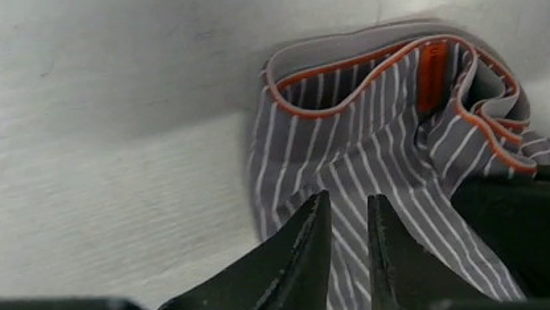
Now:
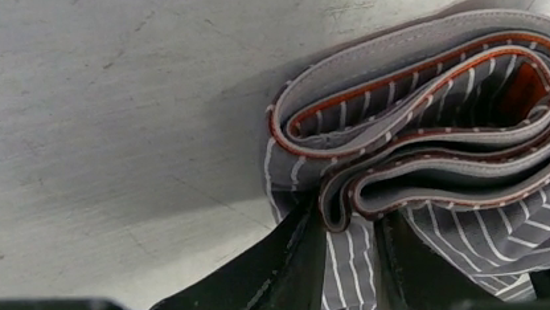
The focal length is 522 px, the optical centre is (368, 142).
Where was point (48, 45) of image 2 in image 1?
[1, 59]
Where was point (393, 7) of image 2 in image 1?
[252, 33]
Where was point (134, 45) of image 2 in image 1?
[60, 60]
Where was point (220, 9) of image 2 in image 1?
[117, 34]
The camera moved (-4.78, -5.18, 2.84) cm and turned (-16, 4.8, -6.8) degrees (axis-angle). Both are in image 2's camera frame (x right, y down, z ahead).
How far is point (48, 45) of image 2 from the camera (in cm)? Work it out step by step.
In image 1: (1, 59)
Lens distortion: too large to triangulate
Depth by eye ≈ 8.4 cm
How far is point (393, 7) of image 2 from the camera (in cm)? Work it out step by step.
In image 1: (252, 33)
Lens distortion: small
Corrected for the turn = (252, 33) rotated by (16, -4.8, 6.8) degrees = (214, -156)
Disparity in x = 214 - 393 = -179 px
Pixels from centre = 214 - 368 = -154 px
Depth = (focal length · move right - pixels from centre · move ahead) / disparity = (522 · (-4.78) - (-154) · 2.84) / (-179) = (-2495.16 - (-437.36)) / (-179) = -2057.8 / (-179) = 11.5 cm
